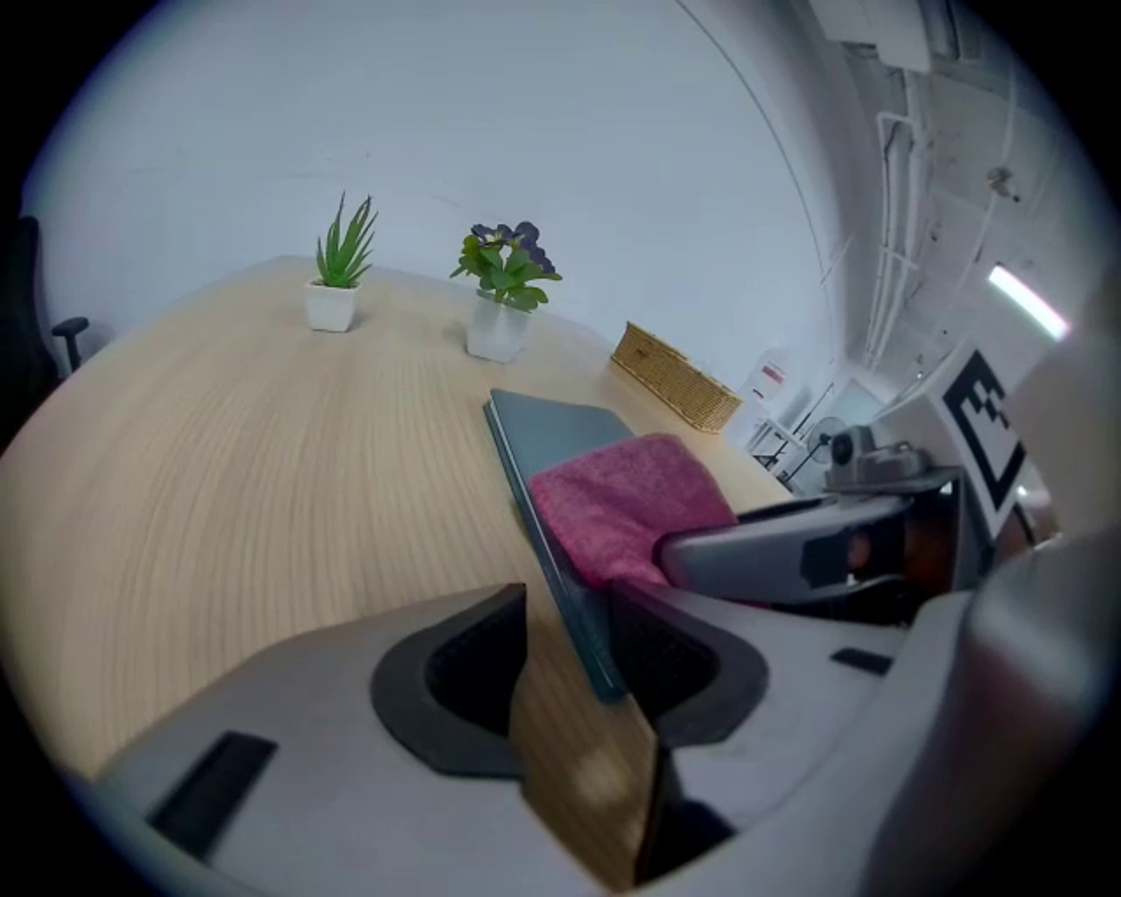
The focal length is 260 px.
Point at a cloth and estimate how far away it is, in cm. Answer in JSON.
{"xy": [608, 503], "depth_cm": 11.8}
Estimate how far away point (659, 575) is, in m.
0.11
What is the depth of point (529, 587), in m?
0.12
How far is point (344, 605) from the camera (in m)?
0.08
